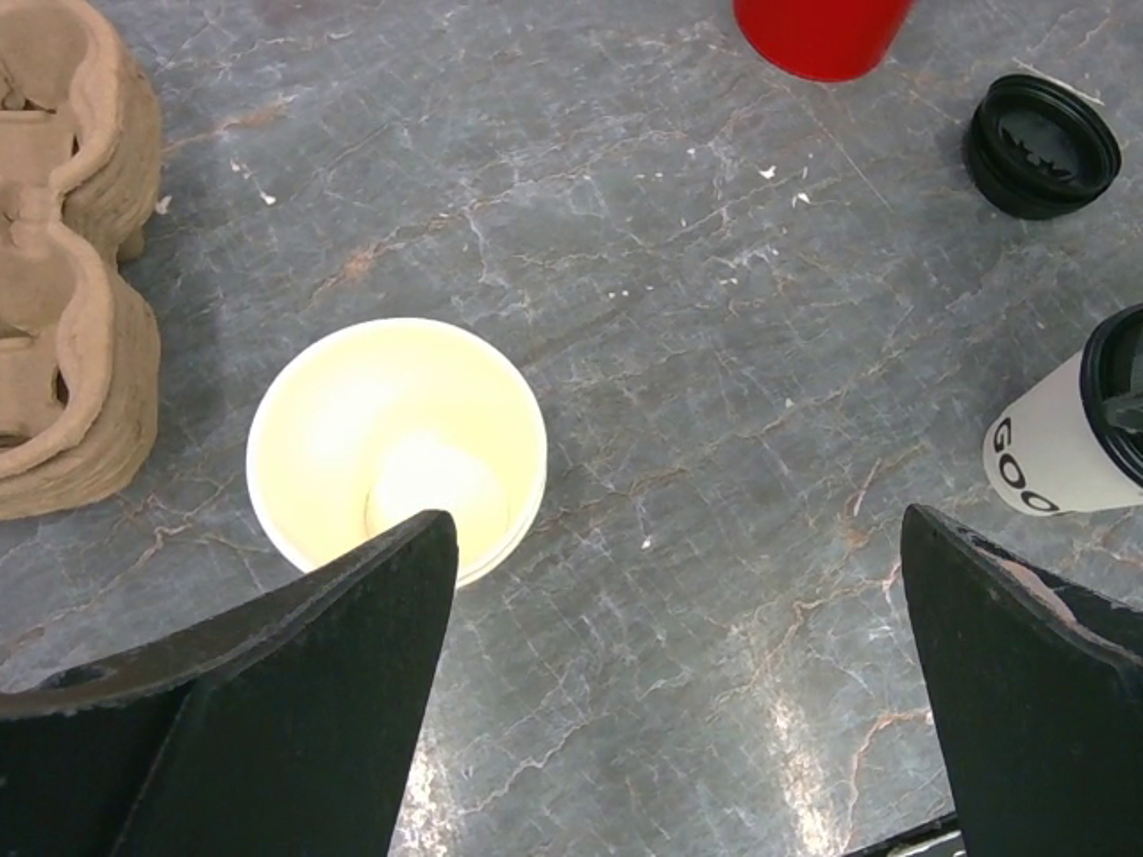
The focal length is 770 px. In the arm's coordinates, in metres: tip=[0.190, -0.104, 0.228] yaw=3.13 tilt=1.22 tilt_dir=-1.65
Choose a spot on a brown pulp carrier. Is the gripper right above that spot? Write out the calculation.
Brown pulp carrier: pixel (16, 268)
Where the gripper would land: (592, 624)
Gap right in the picture ≈ -0.224 m
Gap up in the picture ≈ 0.121 m
Picture right, in the arm's axes = (cos(yaw), sin(yaw)) = (cos(3.13), sin(3.13)) = (-1.000, 0.012)
Picture up, in the arm's axes = (-sin(yaw), cos(yaw)) = (-0.012, -1.000)
Move = gap right · picture right + gap up · picture up = -0.224 · (-1.000, 0.012) + 0.121 · (-0.012, -1.000) = (0.223, -0.124) m
New position = tip + move = (0.190, -0.104) + (0.223, -0.124) = (0.413, -0.228) m
Length of the move = √(0.223² + (-0.124)²) = 0.255 m
Lined up (within 0.02 m)? 0.255 ≥ 0.02, so no
